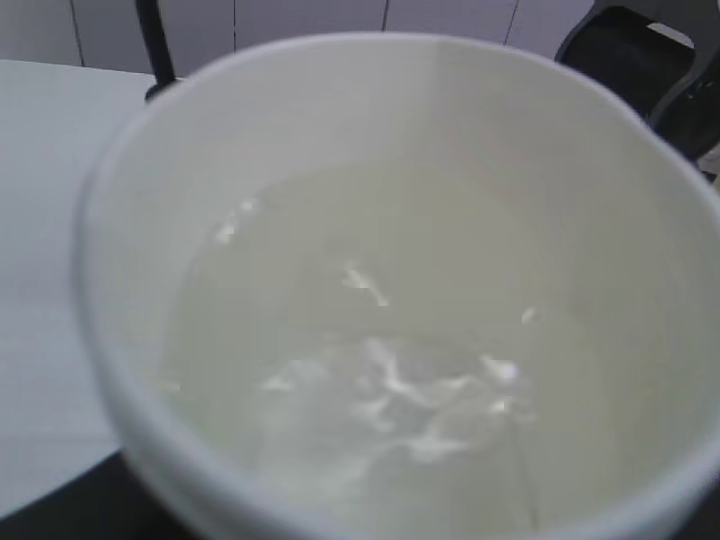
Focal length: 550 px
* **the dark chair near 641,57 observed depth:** 10.8 in
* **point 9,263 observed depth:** 14.6 in
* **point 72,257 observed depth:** 15.1 in
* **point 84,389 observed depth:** 12.2 in
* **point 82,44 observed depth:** 47.9 in
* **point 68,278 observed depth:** 14.6 in
